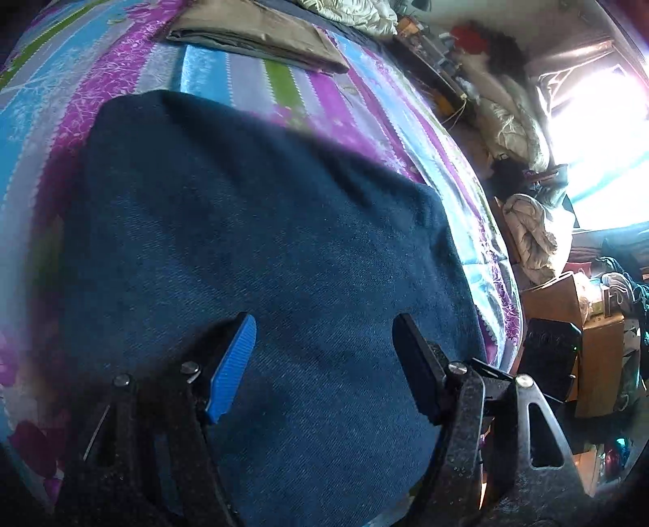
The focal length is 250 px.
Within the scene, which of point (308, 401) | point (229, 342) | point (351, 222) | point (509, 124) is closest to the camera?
point (229, 342)

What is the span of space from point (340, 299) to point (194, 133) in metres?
0.15

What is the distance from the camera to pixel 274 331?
0.13 meters

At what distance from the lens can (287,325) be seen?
13.3cm

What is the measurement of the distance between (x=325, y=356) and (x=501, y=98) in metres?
1.82

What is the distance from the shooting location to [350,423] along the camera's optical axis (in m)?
0.13

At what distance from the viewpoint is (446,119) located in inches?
45.11

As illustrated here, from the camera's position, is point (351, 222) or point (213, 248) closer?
point (213, 248)

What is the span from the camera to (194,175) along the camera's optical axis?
0.425 ft

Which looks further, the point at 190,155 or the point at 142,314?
the point at 190,155

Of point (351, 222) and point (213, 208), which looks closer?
point (213, 208)

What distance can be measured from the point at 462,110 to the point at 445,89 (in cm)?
18.3

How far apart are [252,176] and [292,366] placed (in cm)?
11.8

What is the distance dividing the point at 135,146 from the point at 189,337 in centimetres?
11.9

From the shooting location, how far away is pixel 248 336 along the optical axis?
102 millimetres

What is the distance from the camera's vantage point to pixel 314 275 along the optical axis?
0.499 feet

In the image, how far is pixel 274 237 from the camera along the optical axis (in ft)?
0.48

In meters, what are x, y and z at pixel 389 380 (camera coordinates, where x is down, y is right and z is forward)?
(0.080, 0.048, 0.151)

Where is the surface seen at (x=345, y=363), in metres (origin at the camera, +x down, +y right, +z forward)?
(0.060, 0.016, 0.141)

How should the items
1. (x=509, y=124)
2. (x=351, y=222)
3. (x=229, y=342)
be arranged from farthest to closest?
(x=509, y=124) > (x=351, y=222) > (x=229, y=342)

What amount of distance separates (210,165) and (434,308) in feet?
0.69

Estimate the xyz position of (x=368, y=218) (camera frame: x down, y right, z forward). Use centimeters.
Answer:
(-3.6, 4.0, 19.7)

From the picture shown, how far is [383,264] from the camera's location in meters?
0.19
